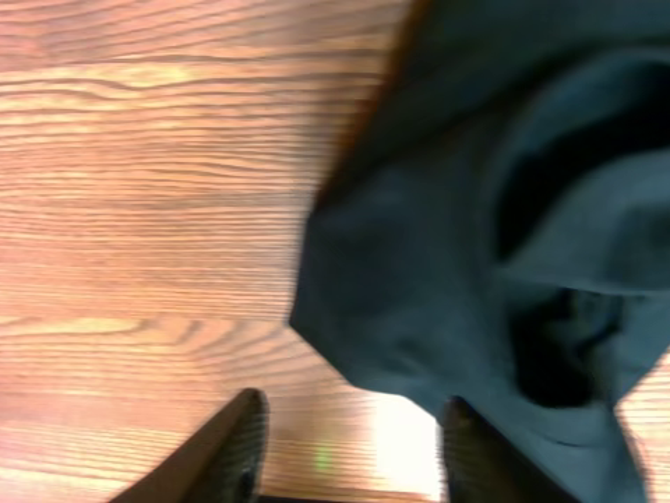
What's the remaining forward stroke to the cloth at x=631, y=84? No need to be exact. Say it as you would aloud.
Ten centimetres.
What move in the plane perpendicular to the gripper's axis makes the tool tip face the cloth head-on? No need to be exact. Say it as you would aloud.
Right by ten centimetres; up by six centimetres.
